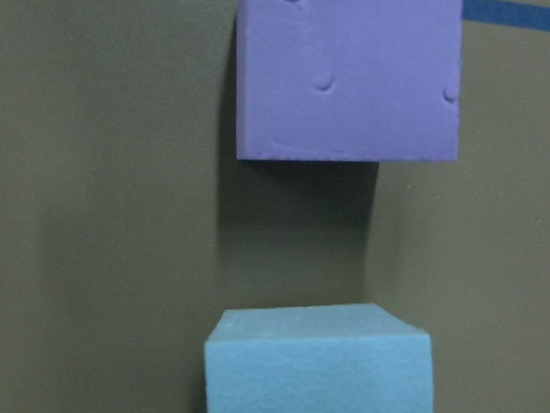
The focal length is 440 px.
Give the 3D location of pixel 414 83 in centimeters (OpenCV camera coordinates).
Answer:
(3.9, -3.4, 12.4)

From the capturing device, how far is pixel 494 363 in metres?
0.203

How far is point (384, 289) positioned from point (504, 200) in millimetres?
67

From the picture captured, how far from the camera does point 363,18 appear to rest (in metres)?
0.121

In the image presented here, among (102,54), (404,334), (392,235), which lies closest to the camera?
(404,334)

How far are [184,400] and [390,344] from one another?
0.329 feet

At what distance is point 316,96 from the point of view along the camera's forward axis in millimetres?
121

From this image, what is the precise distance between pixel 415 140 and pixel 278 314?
0.252 feet

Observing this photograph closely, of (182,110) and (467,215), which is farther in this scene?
(467,215)

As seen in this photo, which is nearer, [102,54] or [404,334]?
[404,334]

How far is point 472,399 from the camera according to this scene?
0.203m

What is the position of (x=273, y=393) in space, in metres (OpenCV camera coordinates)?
(-0.001, 0.052, 0.124)

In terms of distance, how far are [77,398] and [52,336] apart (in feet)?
0.089

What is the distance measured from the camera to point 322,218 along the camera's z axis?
0.186 m

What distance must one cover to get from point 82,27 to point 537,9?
0.187 meters

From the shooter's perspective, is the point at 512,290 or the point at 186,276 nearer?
the point at 186,276

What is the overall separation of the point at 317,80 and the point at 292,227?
3.03 inches

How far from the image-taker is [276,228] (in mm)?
183

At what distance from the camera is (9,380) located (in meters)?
0.174

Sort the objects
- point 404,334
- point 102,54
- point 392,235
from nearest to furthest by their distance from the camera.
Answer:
point 404,334
point 102,54
point 392,235

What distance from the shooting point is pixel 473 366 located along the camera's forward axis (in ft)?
0.662

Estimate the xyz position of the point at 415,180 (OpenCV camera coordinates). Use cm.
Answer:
(6.0, -1.1, 19.0)

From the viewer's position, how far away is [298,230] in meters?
0.185
